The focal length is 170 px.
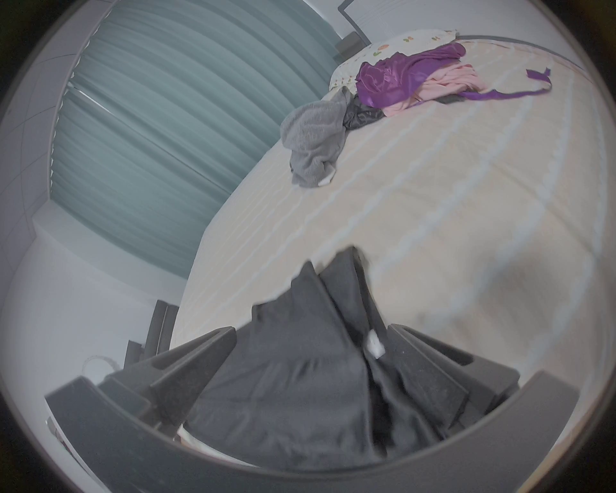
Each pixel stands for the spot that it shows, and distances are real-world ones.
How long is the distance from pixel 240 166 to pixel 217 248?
39.47 inches

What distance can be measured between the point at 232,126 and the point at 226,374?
157.2 cm

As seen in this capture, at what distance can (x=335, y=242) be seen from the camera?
228mm

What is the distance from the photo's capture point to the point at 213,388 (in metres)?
0.249

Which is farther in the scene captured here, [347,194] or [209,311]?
[209,311]

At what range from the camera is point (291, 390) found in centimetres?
15.6

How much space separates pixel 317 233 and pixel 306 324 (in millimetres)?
136

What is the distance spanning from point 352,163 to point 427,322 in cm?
28.3

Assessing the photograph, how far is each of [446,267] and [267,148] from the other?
1.543m

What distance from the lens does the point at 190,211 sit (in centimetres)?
151.1

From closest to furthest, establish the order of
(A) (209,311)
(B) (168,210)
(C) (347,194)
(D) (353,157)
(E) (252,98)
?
(C) (347,194)
(D) (353,157)
(A) (209,311)
(E) (252,98)
(B) (168,210)

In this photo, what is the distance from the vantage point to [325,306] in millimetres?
181

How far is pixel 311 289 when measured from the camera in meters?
0.207

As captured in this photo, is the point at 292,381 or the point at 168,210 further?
the point at 168,210

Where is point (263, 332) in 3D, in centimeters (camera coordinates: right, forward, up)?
(-6.6, 23.0, -13.1)

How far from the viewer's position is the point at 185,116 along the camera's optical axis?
0.933 m

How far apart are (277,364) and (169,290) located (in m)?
2.628

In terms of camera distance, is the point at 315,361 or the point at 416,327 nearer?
the point at 416,327

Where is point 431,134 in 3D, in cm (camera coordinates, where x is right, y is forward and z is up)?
(18.9, 18.5, 17.0)

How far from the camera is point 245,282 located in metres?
0.353

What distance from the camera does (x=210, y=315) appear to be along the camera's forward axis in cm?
41.2

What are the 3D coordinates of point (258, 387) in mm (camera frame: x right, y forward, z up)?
(-71, 188, -203)

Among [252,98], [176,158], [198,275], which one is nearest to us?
[198,275]
